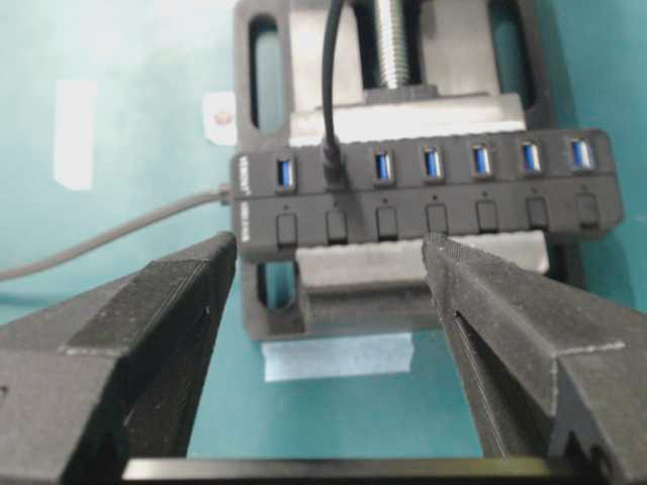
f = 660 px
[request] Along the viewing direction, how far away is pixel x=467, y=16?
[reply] Approximately 33.3 centimetres.
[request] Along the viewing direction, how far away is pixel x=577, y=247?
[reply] Approximately 31.5 centimetres.
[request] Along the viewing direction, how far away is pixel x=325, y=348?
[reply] Approximately 31.3 centimetres.
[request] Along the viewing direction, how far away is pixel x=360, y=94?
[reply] Approximately 32.0 centimetres.
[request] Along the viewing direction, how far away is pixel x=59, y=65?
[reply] Approximately 37.1 centimetres.
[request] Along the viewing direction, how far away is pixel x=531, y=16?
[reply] Approximately 35.6 centimetres.
